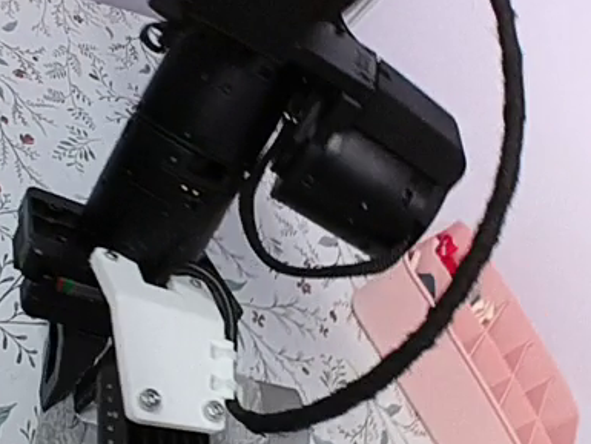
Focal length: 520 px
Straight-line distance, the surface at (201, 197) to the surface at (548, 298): 0.581 m.
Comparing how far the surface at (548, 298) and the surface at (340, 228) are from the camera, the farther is the surface at (548, 298).
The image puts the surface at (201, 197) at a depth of 0.202 m.
